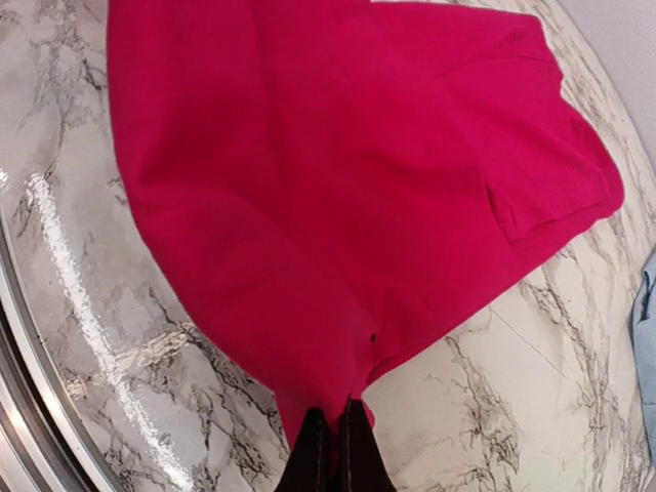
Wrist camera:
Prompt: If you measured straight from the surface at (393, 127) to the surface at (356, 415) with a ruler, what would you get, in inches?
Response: Close to 6.5 inches.

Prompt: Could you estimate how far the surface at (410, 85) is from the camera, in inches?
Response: The camera is 8.4 inches from the surface at (410, 85).

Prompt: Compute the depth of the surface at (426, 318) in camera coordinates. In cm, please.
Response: That's 18.7 centimeters.

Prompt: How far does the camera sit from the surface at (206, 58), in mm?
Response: It's roughly 174 millimeters from the lens.

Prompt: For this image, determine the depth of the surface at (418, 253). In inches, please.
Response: Roughly 7.5 inches.

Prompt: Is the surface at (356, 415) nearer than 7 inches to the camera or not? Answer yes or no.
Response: Yes

